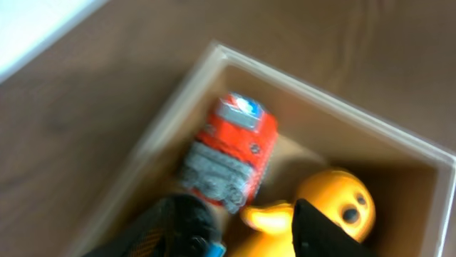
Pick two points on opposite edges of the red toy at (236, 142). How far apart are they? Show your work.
Physical span ≈ 9.3 cm
Opposite edges: (209, 201), (255, 101)
Span in the image = √((255 - 209)² + (201 - 101)²) = 110 px
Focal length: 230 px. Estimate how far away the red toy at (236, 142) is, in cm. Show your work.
Distance from the camera = focal length · physical span / span in the image = 230 · 9.3 / 110 = 19.4 cm
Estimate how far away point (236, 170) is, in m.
0.194
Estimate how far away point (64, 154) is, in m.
0.258
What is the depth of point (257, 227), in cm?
18.5
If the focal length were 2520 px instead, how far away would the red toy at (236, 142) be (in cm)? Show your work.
Distance from the camera = focal length · physical span / span in the image = 2520 · 9.3 / 110 = 213.1 cm
